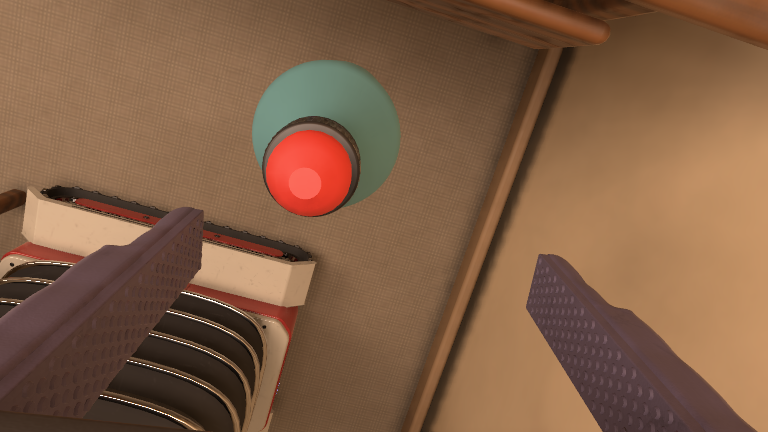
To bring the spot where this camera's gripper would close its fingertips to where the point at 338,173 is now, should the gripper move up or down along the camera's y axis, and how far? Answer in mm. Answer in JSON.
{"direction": "up", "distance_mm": 31}

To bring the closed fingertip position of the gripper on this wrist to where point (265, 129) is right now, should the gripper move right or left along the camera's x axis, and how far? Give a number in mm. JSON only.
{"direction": "left", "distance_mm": 47}

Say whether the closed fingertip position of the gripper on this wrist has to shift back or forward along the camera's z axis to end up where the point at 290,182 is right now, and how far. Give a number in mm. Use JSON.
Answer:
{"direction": "back", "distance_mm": 44}

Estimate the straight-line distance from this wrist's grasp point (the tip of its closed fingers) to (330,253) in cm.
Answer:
108.9

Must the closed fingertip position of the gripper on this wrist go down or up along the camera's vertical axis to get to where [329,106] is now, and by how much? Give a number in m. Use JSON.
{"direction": "up", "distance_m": 0.062}

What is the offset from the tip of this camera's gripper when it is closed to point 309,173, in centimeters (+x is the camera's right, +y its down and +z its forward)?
(-1.8, -3.0, -4.5)

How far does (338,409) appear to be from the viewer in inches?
55.50

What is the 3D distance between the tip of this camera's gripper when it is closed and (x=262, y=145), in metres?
0.077

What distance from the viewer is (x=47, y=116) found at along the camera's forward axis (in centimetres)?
117.3

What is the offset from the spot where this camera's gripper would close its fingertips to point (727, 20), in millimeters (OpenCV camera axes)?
(256, -160, 182)

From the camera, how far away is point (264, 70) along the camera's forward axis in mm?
1164

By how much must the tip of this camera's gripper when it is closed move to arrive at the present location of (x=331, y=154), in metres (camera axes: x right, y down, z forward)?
(-0.012, -0.037, -0.038)

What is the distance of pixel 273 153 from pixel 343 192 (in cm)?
2.6

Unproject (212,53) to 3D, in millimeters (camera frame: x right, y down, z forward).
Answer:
(-371, -351, 1150)

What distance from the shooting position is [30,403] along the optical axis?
3.83 inches

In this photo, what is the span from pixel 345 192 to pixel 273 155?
26mm

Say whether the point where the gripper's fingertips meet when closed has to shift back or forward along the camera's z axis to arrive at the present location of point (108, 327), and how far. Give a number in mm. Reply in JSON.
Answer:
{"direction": "back", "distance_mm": 79}

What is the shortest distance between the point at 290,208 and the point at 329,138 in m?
0.026

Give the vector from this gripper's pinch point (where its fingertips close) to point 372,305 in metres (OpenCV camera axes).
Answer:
(-0.024, 0.206, 1.122)

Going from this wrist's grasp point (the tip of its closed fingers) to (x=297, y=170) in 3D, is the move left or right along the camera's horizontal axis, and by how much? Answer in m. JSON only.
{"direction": "left", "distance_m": 0.021}
